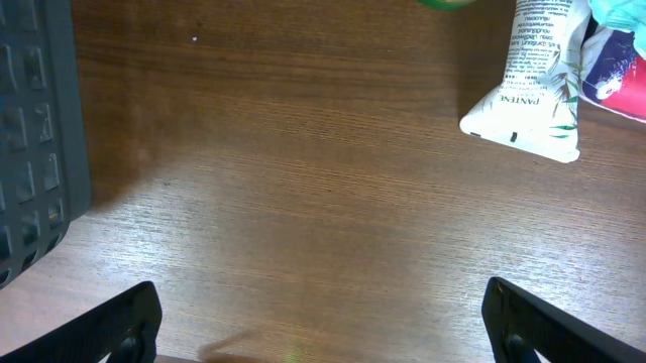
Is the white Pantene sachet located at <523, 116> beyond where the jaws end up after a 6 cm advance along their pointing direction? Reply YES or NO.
YES

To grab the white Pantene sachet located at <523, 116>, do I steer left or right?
right

